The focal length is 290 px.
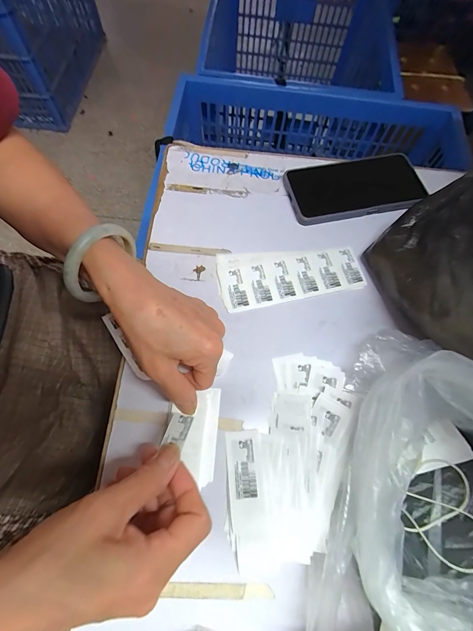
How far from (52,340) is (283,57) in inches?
68.20

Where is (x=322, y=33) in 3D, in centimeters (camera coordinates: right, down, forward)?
(39.1, -128.8, 133.9)

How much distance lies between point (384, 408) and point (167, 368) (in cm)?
15.6

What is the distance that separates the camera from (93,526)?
15.4cm

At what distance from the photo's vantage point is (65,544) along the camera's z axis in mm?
149

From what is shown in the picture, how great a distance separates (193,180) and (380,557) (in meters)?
0.388

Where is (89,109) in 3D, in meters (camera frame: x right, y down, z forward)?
(-0.749, -1.044, 1.488)

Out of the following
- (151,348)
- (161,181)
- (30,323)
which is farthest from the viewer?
(161,181)

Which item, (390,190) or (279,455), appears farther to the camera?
(390,190)

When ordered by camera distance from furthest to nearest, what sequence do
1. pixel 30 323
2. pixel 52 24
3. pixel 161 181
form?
1. pixel 52 24
2. pixel 161 181
3. pixel 30 323

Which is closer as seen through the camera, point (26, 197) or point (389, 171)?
point (26, 197)

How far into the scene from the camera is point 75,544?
149 mm

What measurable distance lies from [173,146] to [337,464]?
399 mm

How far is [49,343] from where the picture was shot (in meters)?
0.286

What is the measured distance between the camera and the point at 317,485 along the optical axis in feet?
0.753

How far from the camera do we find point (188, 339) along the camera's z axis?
21.7 centimetres

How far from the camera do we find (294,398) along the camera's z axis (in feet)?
0.873

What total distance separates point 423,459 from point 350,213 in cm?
26.1

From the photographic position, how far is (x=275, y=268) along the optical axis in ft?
1.043

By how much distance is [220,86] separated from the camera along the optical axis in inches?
33.76

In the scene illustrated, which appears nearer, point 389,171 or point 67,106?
point 389,171

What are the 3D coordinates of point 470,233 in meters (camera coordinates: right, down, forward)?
(0.178, -0.062, 0.223)

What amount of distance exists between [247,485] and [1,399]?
22.1cm
